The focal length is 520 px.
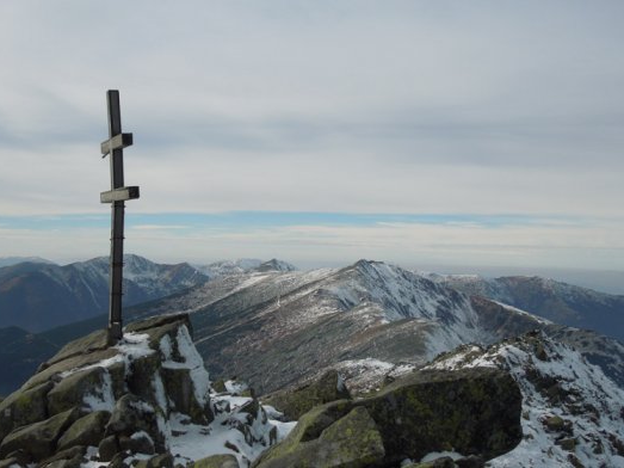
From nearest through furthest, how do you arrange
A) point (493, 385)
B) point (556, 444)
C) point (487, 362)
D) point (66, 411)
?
point (493, 385) < point (66, 411) < point (556, 444) < point (487, 362)

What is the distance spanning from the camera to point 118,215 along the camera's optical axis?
2123 cm

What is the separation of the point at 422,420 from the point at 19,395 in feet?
45.1

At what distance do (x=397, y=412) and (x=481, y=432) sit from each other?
88.8 inches

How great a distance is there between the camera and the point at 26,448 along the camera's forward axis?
1566cm

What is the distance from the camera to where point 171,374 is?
19.8 metres

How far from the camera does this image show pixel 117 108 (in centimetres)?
2140

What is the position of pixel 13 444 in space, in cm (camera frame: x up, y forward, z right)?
(-669, 1577, -948)

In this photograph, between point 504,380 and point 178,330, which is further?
point 178,330

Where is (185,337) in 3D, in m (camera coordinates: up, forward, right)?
(-4.44, 21.85, -5.46)

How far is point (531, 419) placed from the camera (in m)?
34.0

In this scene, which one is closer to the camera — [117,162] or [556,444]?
[117,162]

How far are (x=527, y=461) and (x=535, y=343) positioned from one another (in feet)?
99.0

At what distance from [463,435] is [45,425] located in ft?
41.8

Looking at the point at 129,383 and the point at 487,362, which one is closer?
the point at 129,383

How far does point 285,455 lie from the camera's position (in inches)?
472

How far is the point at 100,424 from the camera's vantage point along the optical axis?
1567 centimetres

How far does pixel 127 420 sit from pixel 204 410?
4.63 metres

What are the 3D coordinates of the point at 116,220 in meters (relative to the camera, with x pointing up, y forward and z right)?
(0.57, 21.18, -8.25)

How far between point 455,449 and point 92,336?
53.8 feet

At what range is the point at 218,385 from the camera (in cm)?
3032

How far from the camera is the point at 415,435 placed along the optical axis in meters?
13.1

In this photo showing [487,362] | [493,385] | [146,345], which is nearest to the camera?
[493,385]
